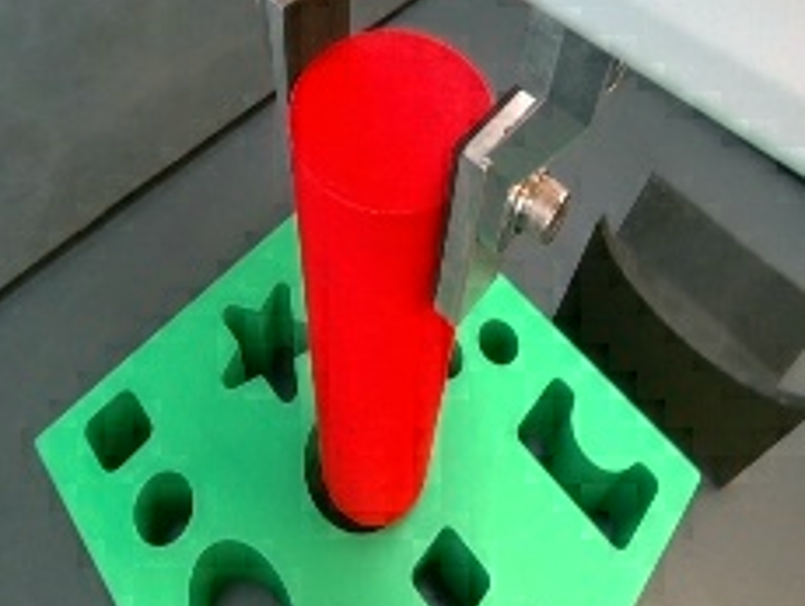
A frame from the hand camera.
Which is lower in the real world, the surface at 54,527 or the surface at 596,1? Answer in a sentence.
It's the surface at 54,527.
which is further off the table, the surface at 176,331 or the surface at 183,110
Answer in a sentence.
The surface at 176,331 is higher.
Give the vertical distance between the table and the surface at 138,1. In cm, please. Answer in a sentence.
It's 7.1 cm up.
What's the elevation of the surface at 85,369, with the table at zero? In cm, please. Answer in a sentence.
Its height is 0.0 cm.
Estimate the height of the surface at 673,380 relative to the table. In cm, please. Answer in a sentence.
It's 3.3 cm up.
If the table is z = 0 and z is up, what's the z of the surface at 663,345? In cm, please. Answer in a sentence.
It's 4.5 cm up.
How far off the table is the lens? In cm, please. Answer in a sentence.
The camera is at 28.7 cm.
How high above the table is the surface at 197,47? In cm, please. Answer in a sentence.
It's 4.1 cm up.
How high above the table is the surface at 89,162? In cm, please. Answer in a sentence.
Its height is 2.5 cm.
